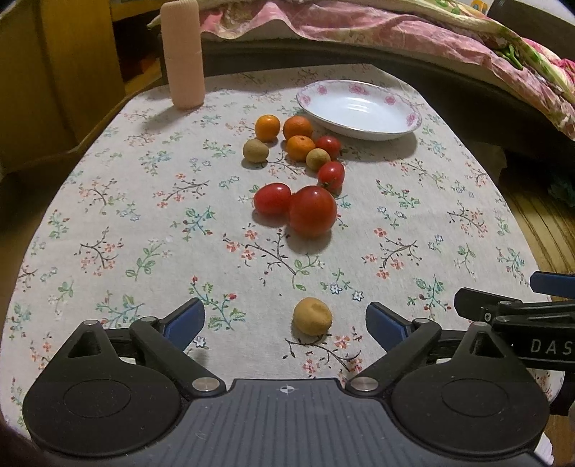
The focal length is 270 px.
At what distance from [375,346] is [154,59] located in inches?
58.45

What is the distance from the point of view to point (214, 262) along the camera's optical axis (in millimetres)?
214

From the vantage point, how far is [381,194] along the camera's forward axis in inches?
10.67

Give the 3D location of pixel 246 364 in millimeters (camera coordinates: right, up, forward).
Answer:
(-27, -83, 167)

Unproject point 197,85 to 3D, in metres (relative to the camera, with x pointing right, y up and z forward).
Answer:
(-0.143, 0.251, 0.362)

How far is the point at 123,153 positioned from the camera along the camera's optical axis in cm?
30.3

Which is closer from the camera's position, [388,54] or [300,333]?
[300,333]

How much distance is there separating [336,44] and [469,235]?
0.429m

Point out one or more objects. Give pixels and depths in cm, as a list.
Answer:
- flowered plate (359, 108): 37.7 cm
- desk (144, 216): 24.0 cm
- large tomato (313, 210): 21.1 cm

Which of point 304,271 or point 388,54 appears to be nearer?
point 304,271

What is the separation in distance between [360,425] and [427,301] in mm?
182

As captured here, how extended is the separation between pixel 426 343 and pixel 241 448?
67mm

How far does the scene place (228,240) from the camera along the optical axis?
227 millimetres

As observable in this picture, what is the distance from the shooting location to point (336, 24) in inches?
14.86

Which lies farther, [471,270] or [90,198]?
[90,198]

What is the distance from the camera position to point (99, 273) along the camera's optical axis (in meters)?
0.197

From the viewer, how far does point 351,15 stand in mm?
368

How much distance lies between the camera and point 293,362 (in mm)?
170
